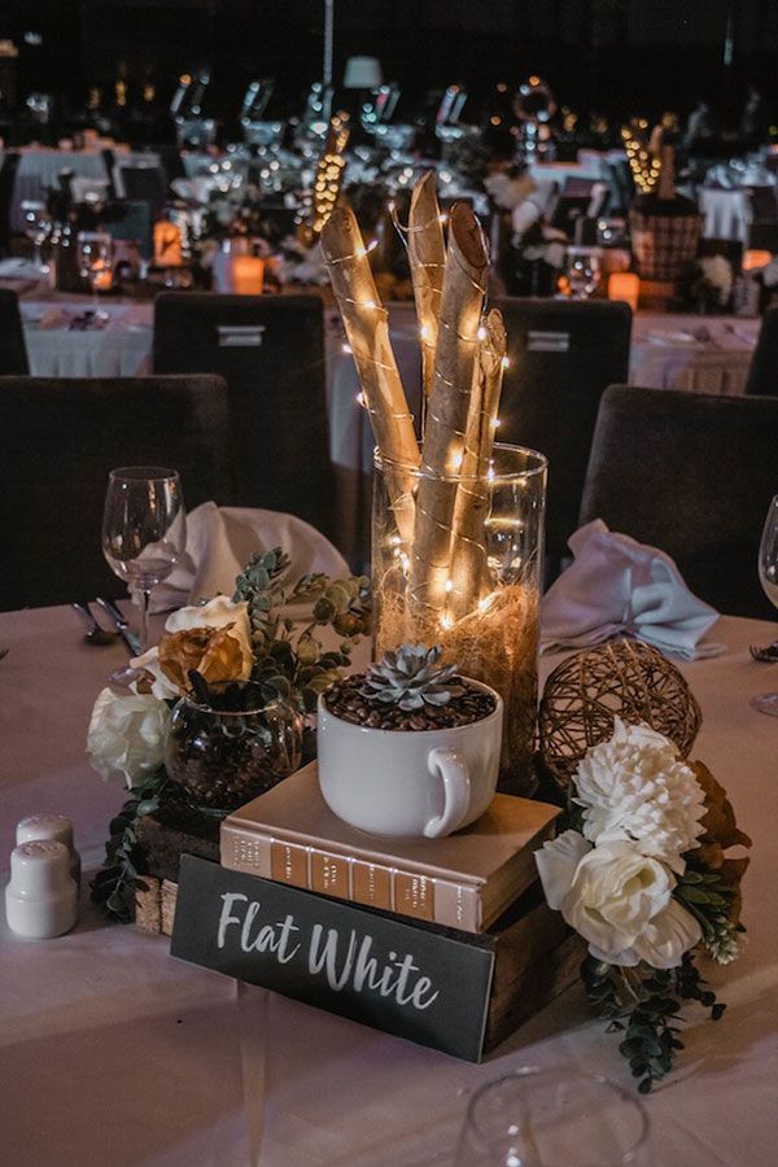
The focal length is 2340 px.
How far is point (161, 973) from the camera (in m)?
1.638
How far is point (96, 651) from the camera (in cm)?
229.7
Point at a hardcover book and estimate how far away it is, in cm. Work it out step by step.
Position in the image: (389, 864)
Edge pixels: (221, 838), (534, 872)
Size in the image = √((534 - 221)² + (872 - 838)²) = 315 px
Physical size ≈ 21.3 cm
Depth = focal length × physical size / size in the image = 2340 × 21.3 / 315 = 158.2 cm
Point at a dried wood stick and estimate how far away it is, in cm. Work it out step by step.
Position in the image: (450, 409)
Edge pixels: (427, 603), (470, 210)
Size in the image = √((470 - 427)² + (603 - 210)²) = 395 px
Physical size ≈ 27.6 cm
Depth = focal length × physical size / size in the image = 2340 × 27.6 / 395 = 163.5 cm
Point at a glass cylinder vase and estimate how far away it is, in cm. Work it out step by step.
Position in the image: (468, 581)
Edge pixels: (442, 477), (523, 794)
Size in the image = √((523 - 442)² + (794 - 477)²) = 327 px
Physical size ≈ 24.3 cm
Depth = focal length × physical size / size in the image = 2340 × 24.3 / 327 = 173.9 cm
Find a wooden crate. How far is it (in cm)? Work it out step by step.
Position in the image: (510, 940)
Edge pixels: (136, 894), (576, 971)
Size in the image = √((576 - 136)² + (971 - 894)²) = 447 px
Physical size ≈ 30.4 cm
Depth = focal length × physical size / size in the image = 2340 × 30.4 / 447 = 159.1 cm
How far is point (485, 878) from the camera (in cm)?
153.1
